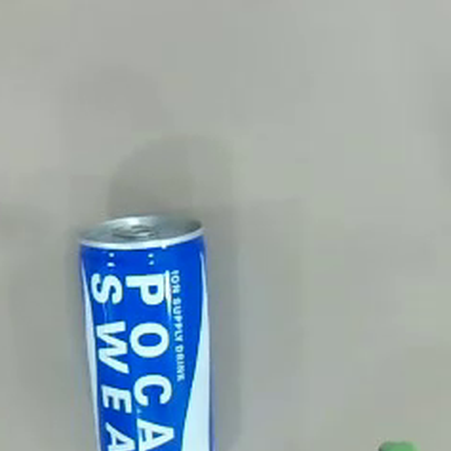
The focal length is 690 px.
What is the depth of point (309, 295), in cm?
30.0
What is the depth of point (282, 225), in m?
0.29
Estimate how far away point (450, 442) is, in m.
0.31
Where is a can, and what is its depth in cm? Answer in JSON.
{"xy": [149, 375], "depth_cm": 26.7}
